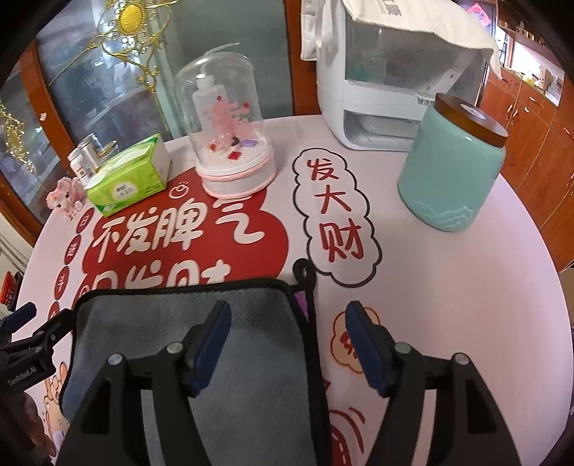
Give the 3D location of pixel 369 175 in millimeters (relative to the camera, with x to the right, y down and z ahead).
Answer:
(110, -96, 272)

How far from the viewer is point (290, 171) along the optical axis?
286 millimetres

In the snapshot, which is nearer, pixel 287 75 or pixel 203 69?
pixel 203 69

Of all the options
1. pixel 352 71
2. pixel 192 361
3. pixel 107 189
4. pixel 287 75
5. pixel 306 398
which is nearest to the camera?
pixel 192 361

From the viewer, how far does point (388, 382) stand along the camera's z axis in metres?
0.062

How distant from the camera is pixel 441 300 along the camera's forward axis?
6.80 inches

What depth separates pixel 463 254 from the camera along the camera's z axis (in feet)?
0.644

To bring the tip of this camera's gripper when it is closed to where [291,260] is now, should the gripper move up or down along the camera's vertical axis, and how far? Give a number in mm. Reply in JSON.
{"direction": "up", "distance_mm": 23}

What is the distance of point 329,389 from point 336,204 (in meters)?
0.193

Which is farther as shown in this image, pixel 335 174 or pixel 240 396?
pixel 335 174

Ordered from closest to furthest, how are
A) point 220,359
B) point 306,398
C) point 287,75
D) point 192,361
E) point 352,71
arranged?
point 192,361 → point 306,398 → point 220,359 → point 352,71 → point 287,75

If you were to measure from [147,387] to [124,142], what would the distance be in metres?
0.604

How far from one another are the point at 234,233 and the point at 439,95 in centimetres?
27.0

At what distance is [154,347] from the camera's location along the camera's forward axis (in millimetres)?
159

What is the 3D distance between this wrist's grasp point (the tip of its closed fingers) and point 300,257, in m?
0.089

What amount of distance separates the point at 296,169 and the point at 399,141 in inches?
7.14

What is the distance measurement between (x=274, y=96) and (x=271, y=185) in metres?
0.268

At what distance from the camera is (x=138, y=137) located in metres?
0.415

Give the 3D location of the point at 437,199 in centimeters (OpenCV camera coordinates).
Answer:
(15.7, -5.0, 18.8)

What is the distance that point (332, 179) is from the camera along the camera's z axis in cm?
27.2

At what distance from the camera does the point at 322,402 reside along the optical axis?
0.417 feet

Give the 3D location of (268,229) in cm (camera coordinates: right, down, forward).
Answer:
(-2.1, -1.8, 23.5)

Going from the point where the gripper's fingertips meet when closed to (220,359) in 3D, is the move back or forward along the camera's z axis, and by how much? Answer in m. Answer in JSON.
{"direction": "forward", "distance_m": 0.024}

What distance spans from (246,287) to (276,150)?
23.1 centimetres

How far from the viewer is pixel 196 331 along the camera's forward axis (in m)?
0.086

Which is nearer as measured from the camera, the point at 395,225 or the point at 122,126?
the point at 395,225

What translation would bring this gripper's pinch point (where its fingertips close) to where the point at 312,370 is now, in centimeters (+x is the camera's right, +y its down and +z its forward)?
(1.7, 5.4, 1.2)
